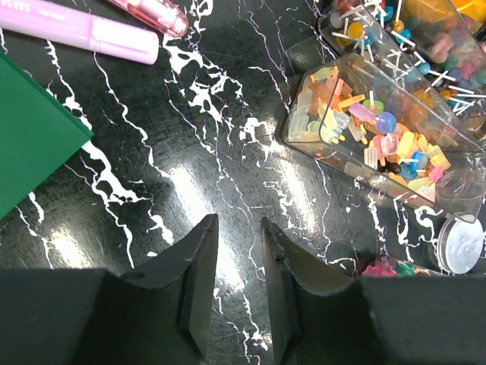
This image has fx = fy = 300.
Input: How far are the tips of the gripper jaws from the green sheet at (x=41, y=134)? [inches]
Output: 6.3 in
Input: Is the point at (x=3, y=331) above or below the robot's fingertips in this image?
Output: below
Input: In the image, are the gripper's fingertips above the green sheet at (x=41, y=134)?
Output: no
